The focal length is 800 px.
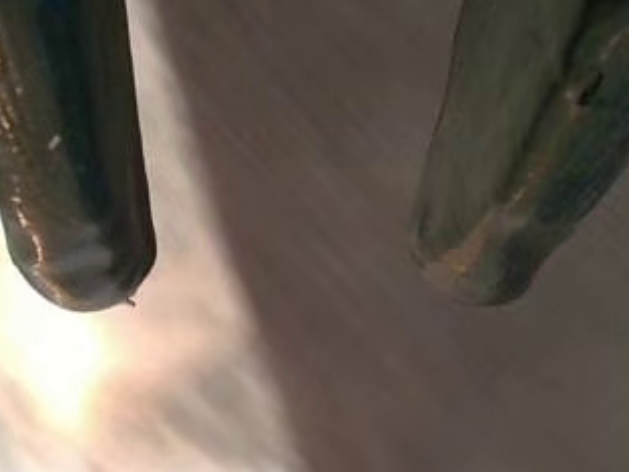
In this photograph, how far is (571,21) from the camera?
61 mm

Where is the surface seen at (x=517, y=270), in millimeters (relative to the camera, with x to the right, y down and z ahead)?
(23, 4, 90)

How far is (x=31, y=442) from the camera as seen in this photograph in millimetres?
844

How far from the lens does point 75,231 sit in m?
0.07

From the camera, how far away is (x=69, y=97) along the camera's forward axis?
0.200 ft

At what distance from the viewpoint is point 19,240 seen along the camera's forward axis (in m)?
0.08

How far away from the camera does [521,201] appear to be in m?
0.07

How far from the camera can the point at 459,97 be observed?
8.3cm

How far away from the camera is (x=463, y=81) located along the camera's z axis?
83 mm

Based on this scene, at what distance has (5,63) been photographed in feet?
0.19
